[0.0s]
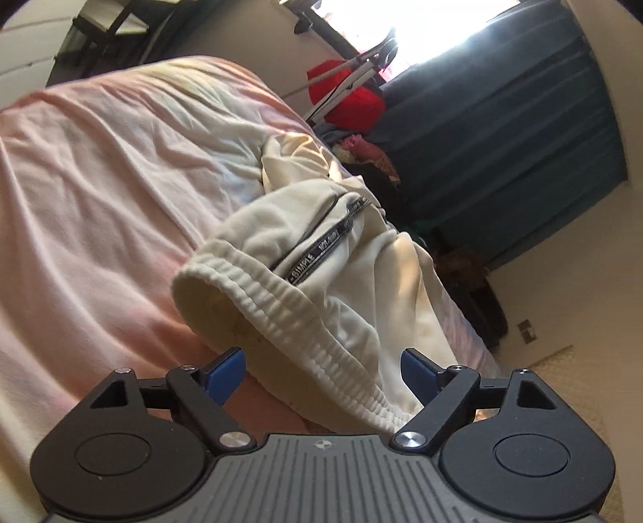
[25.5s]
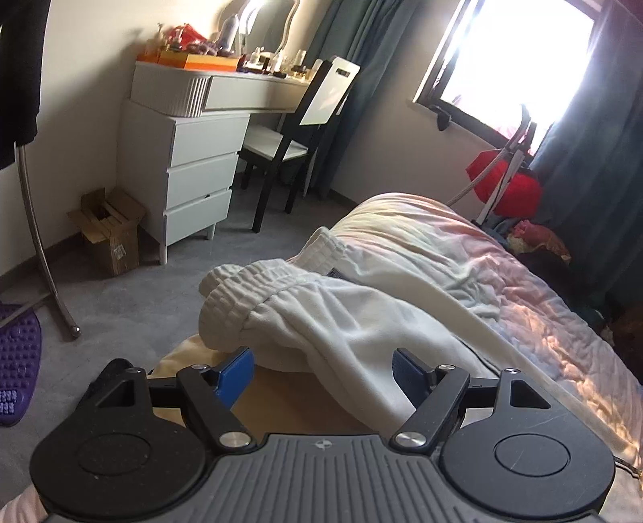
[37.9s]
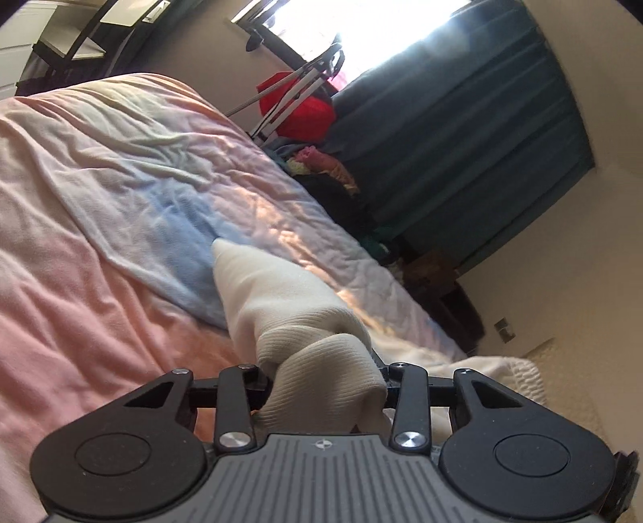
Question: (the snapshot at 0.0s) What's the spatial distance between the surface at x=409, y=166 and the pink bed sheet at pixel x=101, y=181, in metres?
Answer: 1.799 m.

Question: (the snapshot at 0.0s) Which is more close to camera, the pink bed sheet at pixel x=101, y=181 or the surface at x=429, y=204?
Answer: The pink bed sheet at pixel x=101, y=181.

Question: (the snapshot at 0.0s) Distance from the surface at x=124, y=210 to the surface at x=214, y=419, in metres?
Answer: 0.198 m.

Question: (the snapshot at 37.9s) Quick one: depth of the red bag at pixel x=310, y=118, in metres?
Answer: 1.340 m.

